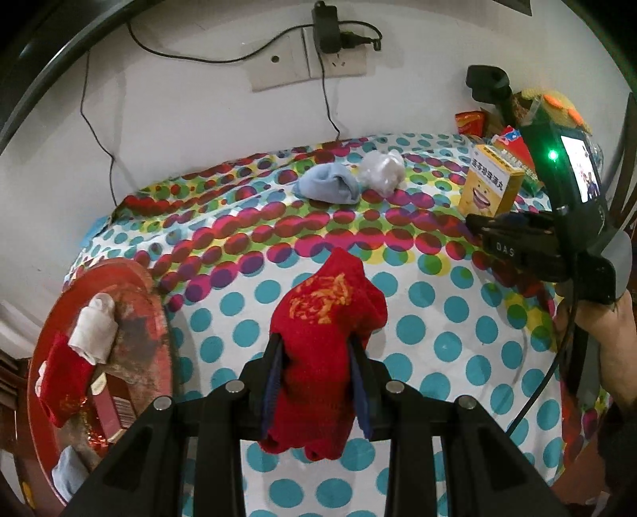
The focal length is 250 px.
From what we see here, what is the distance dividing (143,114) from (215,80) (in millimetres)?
121

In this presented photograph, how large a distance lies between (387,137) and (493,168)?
22.7 centimetres

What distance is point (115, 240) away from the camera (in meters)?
0.274

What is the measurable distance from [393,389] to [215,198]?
0.324 m

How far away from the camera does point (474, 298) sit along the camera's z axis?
0.181 metres

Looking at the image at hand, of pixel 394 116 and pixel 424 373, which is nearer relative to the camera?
pixel 424 373

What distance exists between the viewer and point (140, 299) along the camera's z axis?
22.9 cm

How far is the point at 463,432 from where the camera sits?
0.165 ft

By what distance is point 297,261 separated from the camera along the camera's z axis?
0.230 metres

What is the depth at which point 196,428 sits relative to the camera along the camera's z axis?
6.2cm

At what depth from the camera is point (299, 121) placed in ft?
1.059

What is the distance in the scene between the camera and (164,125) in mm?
268

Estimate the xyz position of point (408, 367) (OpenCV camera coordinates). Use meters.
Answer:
(0.069, 0.068, 0.160)

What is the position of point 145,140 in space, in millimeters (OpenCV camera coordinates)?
(-264, -210, 272)

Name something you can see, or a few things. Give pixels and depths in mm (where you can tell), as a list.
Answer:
- small red box [116,410]
- polka-dot cloth [438,338]: 168 mm
- red tray [147,358]: 186 mm
- pale blue sock [70,475]
- red sock [325,342]: 97 mm
- white sock [96,328]

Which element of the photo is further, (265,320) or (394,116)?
(394,116)

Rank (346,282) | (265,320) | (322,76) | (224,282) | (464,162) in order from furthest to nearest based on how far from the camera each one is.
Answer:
(464,162), (322,76), (224,282), (265,320), (346,282)

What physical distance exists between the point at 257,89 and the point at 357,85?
0.148 metres
